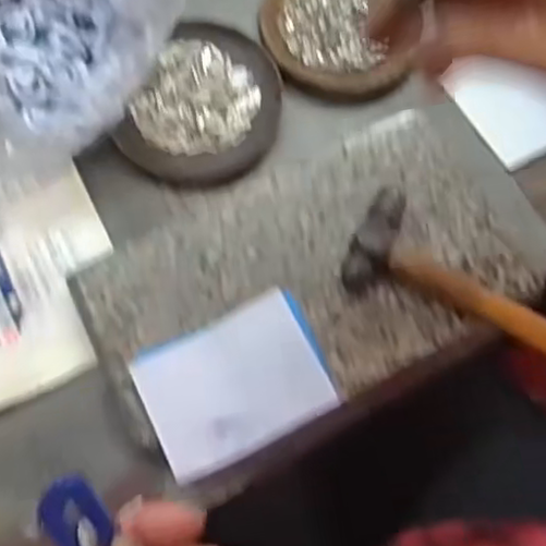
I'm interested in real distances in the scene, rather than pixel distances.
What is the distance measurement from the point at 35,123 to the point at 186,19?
14.0 centimetres

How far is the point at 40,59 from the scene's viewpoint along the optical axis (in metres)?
0.438

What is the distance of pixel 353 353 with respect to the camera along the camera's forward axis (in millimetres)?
428

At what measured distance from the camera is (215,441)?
0.402 meters

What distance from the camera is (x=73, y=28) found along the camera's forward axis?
1.501ft

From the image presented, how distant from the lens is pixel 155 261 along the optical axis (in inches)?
16.97

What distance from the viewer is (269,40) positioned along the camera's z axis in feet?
1.621

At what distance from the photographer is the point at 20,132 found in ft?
1.392

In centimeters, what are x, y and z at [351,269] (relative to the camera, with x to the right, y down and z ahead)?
(4.3, -0.5, 42.5)

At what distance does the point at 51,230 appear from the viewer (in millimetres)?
456

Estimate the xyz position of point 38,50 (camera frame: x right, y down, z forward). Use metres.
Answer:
(-0.148, -0.140, 0.443)

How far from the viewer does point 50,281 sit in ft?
1.466

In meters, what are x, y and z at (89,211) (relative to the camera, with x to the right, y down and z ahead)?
(-0.116, -0.040, 0.460)

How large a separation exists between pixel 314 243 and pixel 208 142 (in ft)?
0.326

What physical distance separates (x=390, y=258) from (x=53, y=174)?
0.707 feet

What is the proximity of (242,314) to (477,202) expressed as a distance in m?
0.161
